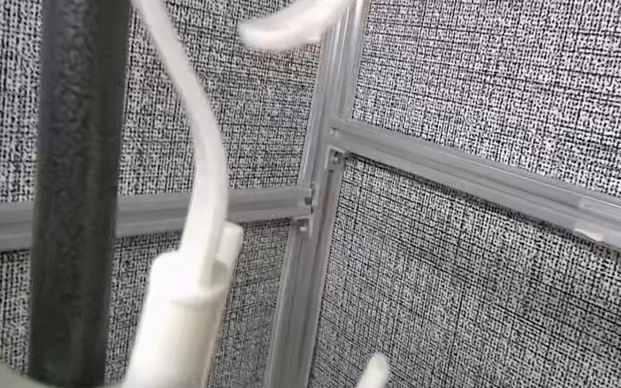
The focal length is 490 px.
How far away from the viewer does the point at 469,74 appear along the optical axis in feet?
1.539

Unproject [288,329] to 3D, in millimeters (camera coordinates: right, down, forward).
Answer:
(-23, 151, 607)

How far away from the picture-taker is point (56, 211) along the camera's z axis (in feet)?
0.331

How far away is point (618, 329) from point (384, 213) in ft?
0.849

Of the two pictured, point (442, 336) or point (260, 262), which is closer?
point (442, 336)

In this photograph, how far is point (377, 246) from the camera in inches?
22.51

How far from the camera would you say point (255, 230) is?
0.555 meters

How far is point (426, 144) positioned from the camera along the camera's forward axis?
0.497 m

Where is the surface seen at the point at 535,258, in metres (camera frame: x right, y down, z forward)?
(0.207, 0.054, 0.431)

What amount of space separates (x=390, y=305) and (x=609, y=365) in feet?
0.764

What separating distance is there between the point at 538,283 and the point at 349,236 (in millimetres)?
237

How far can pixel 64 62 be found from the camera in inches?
3.78

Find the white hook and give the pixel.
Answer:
[178,331]

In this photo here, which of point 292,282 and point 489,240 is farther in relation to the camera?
point 292,282

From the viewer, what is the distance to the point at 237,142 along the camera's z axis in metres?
0.521

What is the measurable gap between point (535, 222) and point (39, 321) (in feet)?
1.362

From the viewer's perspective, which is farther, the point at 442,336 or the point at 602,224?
the point at 442,336

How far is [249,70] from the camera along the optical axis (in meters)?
0.507
